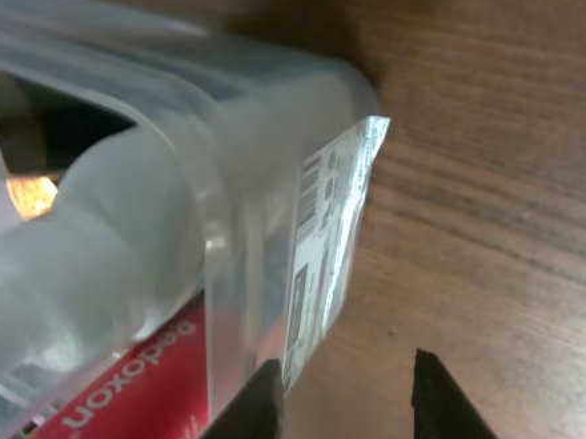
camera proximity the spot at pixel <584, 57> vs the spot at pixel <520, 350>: the spot at pixel <584, 57>
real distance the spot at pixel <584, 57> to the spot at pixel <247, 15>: 11.5 cm
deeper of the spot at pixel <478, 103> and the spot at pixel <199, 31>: the spot at pixel <199, 31>
